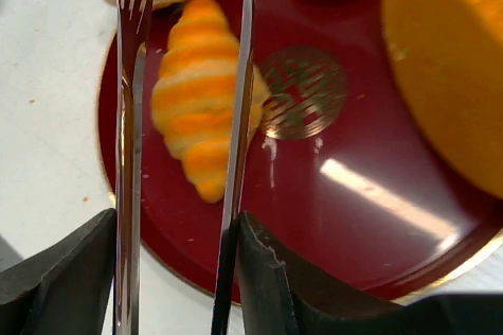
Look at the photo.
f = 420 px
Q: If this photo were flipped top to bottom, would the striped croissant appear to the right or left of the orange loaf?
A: Left.
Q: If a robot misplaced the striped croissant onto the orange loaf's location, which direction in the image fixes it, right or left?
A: Left.
